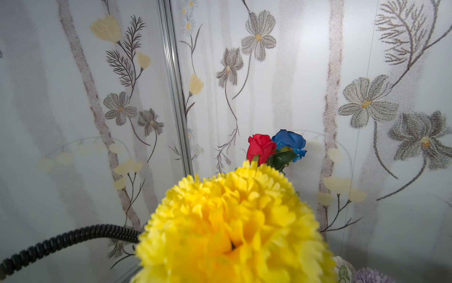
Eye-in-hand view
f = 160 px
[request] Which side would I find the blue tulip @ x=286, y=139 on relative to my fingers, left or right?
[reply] Right
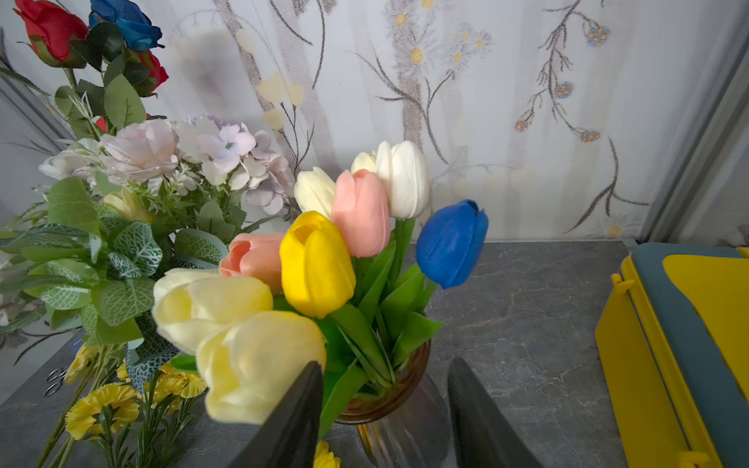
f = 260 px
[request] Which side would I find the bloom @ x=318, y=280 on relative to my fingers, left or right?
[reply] Left
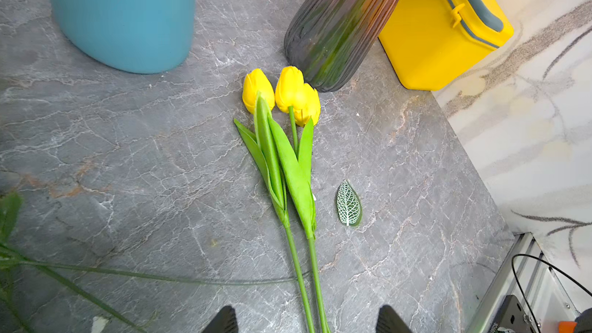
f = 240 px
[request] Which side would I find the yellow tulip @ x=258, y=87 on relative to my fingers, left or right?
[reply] Left
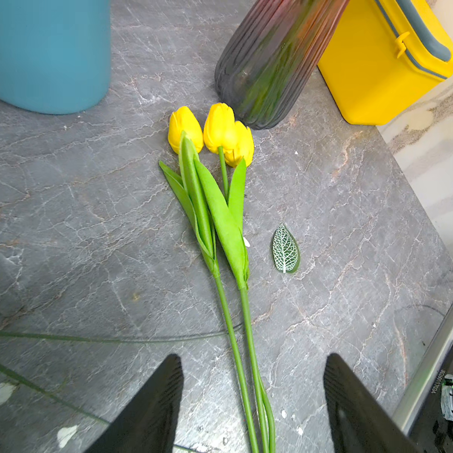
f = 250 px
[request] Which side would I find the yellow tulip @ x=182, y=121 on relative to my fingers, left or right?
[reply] Left
